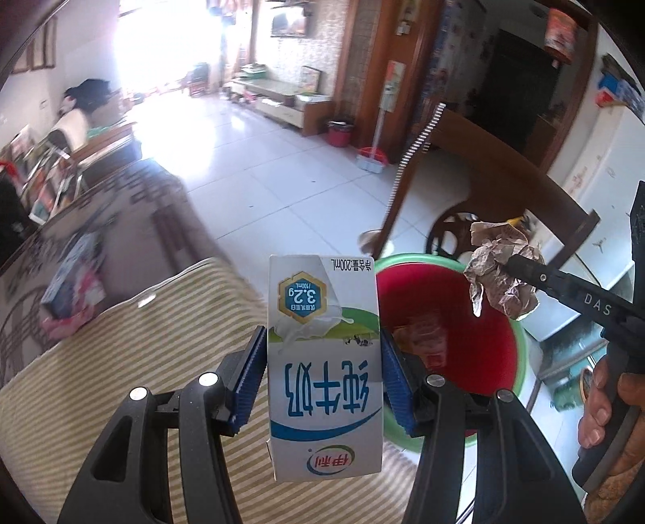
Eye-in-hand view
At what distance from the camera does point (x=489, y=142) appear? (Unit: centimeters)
I'd say 34.1 cm.
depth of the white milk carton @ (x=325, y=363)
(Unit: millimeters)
Somewhere near 101 mm.
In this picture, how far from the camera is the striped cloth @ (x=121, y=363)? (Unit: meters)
Approximately 0.211 m.
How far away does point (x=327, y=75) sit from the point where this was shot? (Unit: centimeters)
Depth: 197.7 cm.
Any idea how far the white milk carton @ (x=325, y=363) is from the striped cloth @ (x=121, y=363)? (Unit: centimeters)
That's roughly 27.7 cm.
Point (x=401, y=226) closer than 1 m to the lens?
no
